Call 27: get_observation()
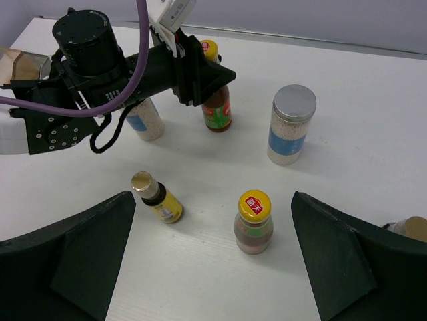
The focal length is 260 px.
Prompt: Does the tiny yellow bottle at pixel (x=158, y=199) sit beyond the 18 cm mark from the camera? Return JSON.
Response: {"answer": true}

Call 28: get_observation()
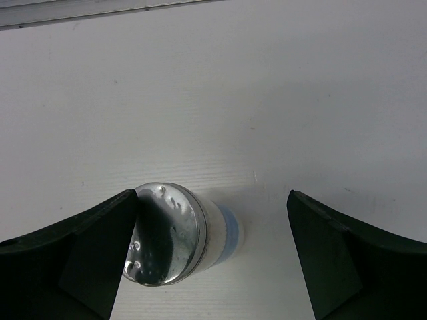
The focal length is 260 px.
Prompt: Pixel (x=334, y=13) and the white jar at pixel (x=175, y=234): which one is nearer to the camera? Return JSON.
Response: {"answer": "white jar at pixel (x=175, y=234)"}

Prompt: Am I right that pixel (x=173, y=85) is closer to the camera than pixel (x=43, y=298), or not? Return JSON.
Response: {"answer": false}

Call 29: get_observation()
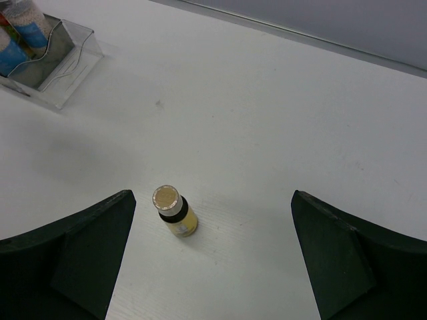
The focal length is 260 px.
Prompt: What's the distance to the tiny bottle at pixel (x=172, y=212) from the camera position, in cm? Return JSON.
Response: {"answer_cm": 28.0}

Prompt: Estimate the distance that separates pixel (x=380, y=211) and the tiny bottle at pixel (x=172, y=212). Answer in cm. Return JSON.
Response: {"answer_cm": 32.9}

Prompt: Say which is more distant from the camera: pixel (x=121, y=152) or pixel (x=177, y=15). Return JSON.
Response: {"answer": "pixel (x=177, y=15)"}

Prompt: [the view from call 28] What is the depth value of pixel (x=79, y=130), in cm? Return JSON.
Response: {"answer_cm": 31.9}

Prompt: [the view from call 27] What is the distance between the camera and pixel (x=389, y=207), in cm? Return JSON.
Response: {"answer_cm": 41.6}

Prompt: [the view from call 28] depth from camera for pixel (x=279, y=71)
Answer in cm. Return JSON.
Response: {"answer_cm": 30.1}

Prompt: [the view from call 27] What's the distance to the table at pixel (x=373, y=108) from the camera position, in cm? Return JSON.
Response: {"answer_cm": 49.9}

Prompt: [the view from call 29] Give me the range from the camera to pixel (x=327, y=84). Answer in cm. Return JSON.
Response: {"answer_cm": 50.5}

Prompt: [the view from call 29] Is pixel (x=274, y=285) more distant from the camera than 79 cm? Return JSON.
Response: {"answer": false}

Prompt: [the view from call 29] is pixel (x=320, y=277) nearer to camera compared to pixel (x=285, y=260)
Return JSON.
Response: {"answer": true}

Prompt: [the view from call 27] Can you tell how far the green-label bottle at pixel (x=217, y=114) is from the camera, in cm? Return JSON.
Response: {"answer_cm": 45.9}

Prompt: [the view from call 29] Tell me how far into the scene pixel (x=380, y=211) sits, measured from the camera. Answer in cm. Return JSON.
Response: {"answer_cm": 40.4}

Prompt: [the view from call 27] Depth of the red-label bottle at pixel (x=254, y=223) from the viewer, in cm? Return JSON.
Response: {"answer_cm": 26.7}

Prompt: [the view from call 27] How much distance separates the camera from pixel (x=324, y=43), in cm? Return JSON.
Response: {"answer_cm": 60.8}

